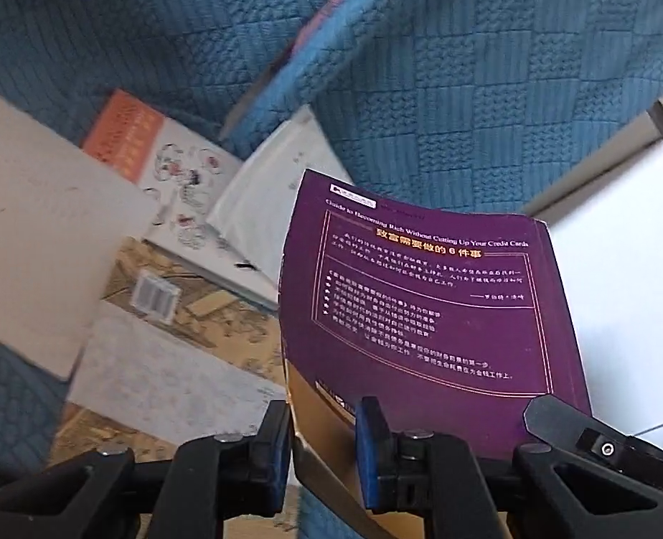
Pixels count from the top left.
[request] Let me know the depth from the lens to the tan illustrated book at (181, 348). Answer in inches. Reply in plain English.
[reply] Around 15.9 in.
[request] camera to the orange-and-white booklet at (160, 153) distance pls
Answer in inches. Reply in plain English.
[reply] Approximately 18.6 in.
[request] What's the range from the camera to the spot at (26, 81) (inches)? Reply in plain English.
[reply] Around 15.8 in.
